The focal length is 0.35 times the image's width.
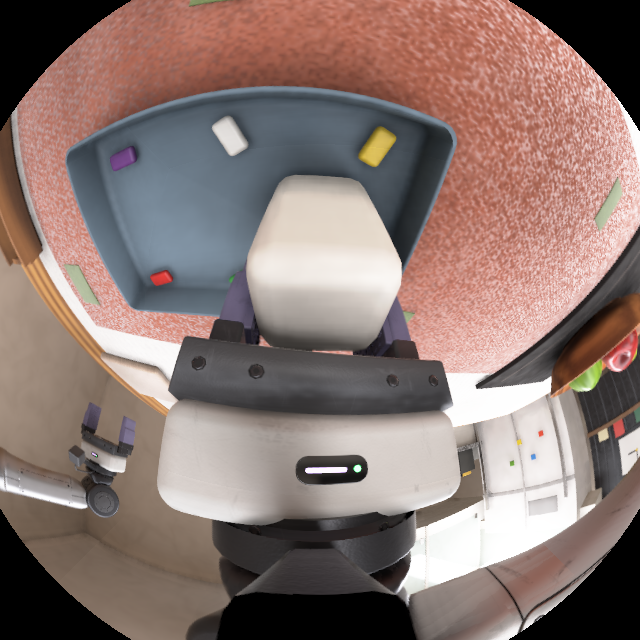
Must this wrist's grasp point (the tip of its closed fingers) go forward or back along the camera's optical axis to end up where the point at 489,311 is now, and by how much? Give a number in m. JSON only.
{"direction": "forward", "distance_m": 0.086}

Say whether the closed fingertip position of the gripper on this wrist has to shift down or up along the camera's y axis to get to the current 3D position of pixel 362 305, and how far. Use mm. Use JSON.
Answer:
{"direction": "down", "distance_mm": 19}

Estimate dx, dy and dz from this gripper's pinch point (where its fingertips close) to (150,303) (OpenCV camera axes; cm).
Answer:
(-14.7, 0.9, 2.9)

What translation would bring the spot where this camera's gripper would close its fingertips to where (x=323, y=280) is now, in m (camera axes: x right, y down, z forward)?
(0.005, 0.013, -0.069)

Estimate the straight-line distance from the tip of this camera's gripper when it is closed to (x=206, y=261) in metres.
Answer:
0.094

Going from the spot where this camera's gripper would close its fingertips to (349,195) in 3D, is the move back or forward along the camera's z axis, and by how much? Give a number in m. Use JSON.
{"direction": "back", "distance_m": 0.043}

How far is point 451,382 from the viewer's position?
41.0 cm

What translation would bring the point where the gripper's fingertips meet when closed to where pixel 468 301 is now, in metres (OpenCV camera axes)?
(0.162, 0.004, 0.073)

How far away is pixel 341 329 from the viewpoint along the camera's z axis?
7.6 cm

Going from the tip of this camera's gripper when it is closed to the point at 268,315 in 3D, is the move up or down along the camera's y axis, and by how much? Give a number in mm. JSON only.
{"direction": "down", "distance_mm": 22}

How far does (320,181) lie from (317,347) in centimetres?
8.0

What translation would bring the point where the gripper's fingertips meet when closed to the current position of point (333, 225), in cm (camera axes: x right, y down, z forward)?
(0.8, -0.6, -6.2)

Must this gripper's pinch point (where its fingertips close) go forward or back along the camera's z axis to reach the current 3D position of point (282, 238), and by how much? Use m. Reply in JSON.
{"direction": "back", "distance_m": 0.069}

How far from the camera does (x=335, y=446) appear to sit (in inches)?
2.06

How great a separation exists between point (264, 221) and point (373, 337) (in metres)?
0.059

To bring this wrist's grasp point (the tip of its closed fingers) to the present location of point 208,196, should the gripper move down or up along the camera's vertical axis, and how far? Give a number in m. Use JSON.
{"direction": "up", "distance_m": 0.056}

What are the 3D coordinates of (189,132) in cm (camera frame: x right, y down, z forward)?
(-7.5, -10.8, 8.0)

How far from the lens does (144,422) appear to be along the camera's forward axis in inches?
83.88

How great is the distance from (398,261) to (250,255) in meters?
0.044

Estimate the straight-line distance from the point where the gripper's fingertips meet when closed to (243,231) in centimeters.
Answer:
6.3
